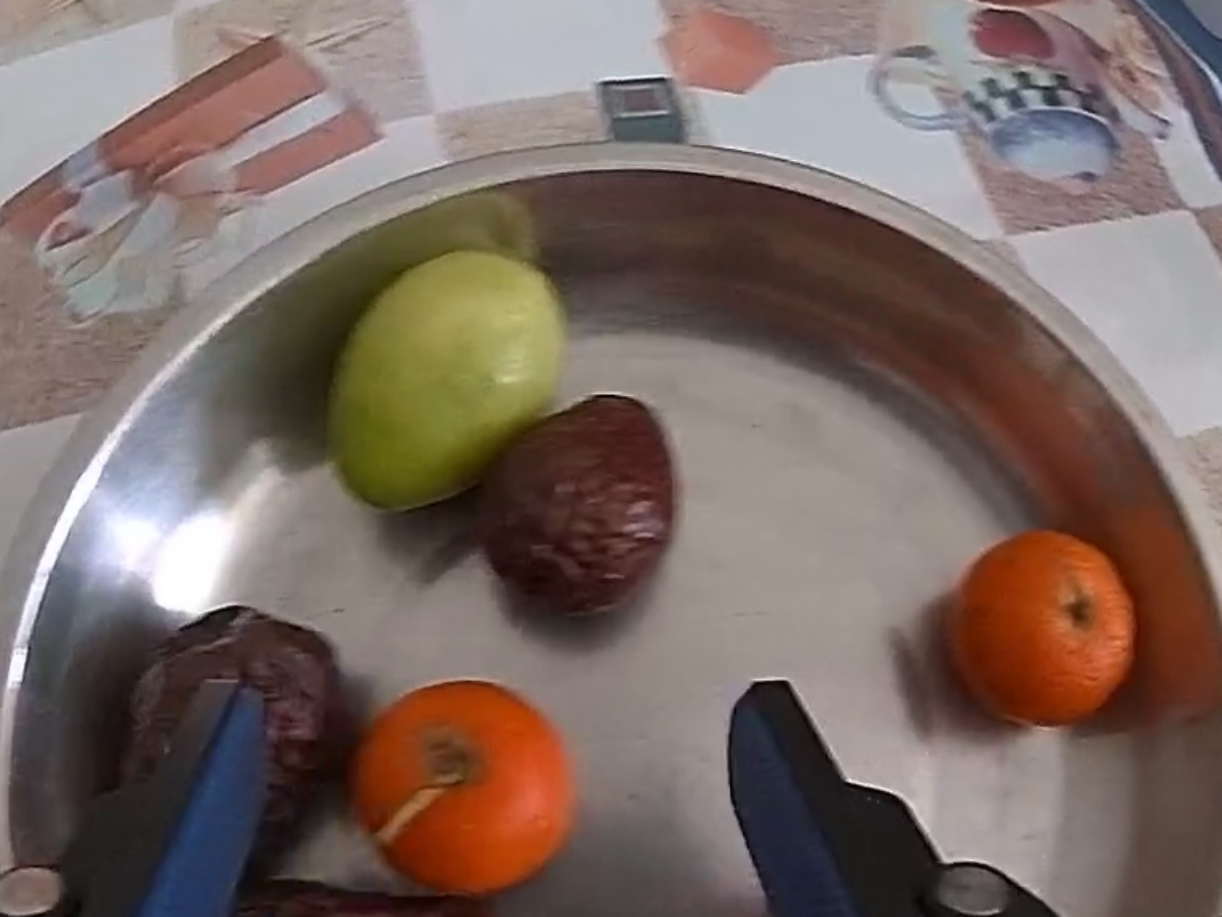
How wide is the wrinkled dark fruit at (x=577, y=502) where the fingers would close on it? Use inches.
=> Approximately 1.4 inches
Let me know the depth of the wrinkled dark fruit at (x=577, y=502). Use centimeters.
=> Approximately 16.1 centimeters
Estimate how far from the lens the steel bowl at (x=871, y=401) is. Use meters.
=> Approximately 0.190 meters
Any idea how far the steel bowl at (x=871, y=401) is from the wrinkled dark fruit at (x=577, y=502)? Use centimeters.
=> Approximately 7.2 centimeters
